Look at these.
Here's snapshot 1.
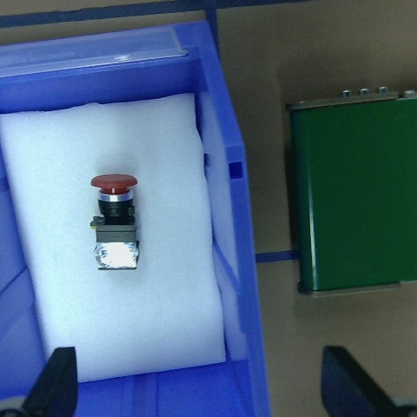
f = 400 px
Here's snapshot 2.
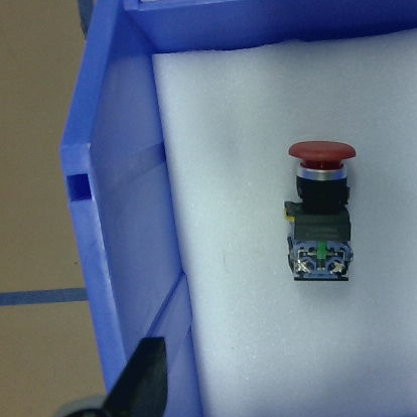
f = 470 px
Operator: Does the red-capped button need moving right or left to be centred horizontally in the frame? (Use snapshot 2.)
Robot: left
